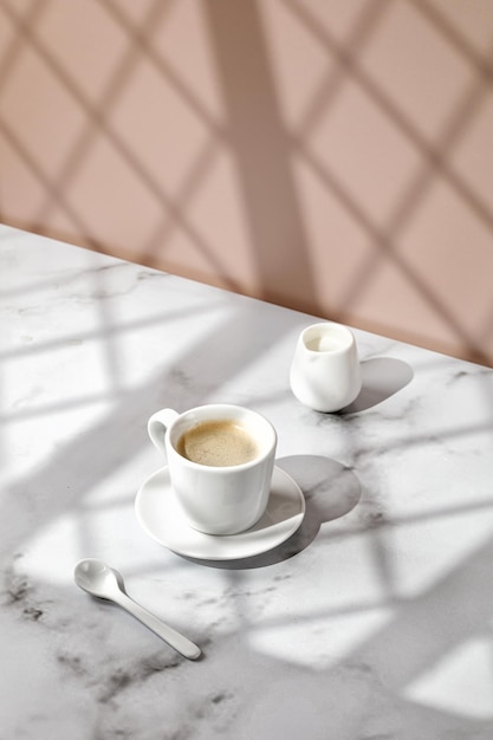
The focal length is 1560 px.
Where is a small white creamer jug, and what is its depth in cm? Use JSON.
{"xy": [325, 368], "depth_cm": 119.5}
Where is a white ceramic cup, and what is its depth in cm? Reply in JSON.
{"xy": [213, 482], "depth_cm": 104.5}
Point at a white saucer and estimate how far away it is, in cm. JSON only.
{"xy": [213, 545], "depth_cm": 107.0}
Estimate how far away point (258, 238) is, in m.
1.368
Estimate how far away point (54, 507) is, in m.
1.117
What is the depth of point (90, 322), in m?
1.348
